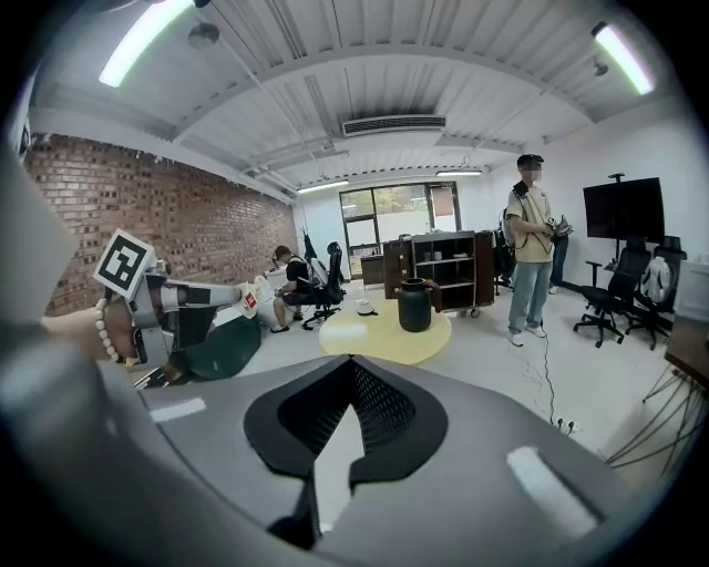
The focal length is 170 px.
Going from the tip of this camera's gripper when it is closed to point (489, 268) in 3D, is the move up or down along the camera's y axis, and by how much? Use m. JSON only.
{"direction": "up", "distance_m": 0.200}

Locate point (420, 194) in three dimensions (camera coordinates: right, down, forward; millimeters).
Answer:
(1955, -2558, 4447)

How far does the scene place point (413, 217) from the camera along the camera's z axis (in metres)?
4.62

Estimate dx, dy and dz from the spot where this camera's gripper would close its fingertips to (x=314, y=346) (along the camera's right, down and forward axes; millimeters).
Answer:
(-473, 729, 1785)

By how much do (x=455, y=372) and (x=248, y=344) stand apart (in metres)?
2.15

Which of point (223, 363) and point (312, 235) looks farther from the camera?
point (312, 235)

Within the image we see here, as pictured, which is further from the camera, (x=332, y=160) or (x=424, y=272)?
(x=332, y=160)

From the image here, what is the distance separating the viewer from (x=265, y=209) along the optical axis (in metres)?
3.23

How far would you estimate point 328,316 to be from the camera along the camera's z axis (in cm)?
241.3

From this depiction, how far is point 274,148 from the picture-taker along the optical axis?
7.420ft

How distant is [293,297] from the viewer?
2.20 meters

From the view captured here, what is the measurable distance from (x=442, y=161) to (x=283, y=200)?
428.1cm

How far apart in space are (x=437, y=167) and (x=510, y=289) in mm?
3618

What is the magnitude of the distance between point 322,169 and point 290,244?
2080mm

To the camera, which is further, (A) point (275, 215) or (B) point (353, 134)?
(A) point (275, 215)

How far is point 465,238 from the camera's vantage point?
1824 mm

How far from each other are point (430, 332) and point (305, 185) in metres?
4.96

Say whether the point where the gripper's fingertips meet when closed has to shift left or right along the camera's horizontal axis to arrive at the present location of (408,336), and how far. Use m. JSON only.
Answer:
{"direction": "right", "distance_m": 0.218}

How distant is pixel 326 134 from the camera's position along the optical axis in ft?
7.05

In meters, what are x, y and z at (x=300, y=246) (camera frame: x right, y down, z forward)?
(-1.598, -1.024, 4.811)

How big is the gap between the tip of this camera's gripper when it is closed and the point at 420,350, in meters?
0.51

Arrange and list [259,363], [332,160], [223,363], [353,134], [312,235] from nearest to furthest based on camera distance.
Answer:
[223,363], [259,363], [353,134], [332,160], [312,235]

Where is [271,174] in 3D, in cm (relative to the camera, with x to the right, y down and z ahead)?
(-164.7, -212.8, 282.3)

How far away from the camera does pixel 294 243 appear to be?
4.53m

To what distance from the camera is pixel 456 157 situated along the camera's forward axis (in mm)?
3156

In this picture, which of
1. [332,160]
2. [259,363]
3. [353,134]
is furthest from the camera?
[332,160]

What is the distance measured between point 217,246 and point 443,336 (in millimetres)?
2771
